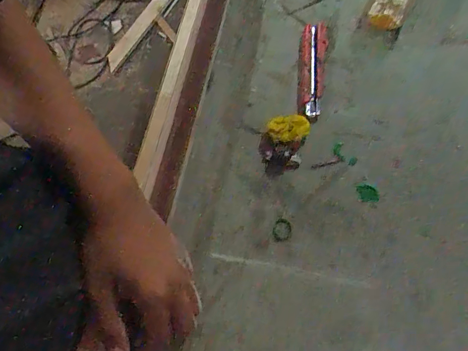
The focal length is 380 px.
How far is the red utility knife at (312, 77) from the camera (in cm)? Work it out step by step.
Opposite edges: (320, 22), (309, 120)
True size across the view ≈ 12.9 cm
Apparent size = √((320 - 309)² + (120 - 22)²) = 99 px
Depth = focal length · true size / apparent size = 380 · 12.9 / 99 = 49.5 cm
